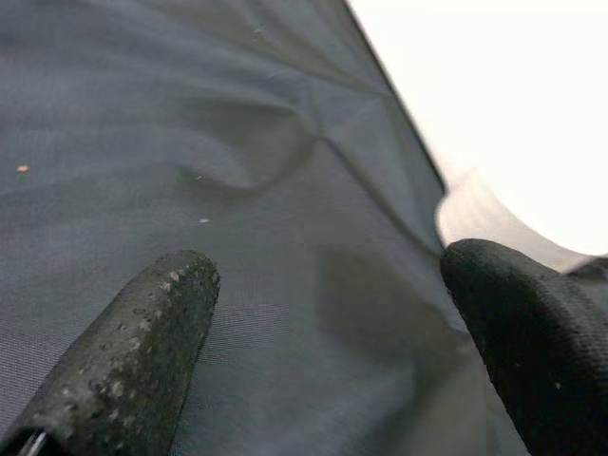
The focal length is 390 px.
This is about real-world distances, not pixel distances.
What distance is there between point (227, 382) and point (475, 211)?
115 mm

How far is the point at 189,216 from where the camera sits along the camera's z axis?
13.8 centimetres

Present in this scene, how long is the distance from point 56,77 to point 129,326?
0.14 m

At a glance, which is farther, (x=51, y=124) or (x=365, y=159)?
(x=365, y=159)

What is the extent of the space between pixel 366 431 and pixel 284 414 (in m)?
0.03

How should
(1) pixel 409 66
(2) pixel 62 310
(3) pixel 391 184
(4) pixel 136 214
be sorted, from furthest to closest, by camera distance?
1. (1) pixel 409 66
2. (3) pixel 391 184
3. (4) pixel 136 214
4. (2) pixel 62 310

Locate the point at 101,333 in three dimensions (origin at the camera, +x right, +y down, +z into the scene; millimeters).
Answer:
(-32, 17, 60)

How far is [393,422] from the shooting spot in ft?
0.38

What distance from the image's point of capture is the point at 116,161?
0.14m

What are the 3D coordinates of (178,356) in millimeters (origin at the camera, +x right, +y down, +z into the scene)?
(-25, 25, 74)

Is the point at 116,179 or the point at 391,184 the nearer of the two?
the point at 116,179

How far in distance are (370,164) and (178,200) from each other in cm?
9.3

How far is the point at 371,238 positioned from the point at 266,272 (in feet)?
0.16

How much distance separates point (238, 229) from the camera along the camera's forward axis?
143 millimetres

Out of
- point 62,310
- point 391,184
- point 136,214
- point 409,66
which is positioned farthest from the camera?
point 409,66

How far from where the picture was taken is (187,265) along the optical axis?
8.3 cm

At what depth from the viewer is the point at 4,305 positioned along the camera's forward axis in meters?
0.10

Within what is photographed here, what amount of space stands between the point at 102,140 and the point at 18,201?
0.121 ft

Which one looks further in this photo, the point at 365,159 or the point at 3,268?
the point at 365,159

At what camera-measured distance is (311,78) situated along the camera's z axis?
0.21 metres

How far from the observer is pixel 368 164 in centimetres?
18.7

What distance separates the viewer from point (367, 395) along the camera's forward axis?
0.12 meters

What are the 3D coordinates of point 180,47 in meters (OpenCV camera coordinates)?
(-0.063, -0.089, 0.191)
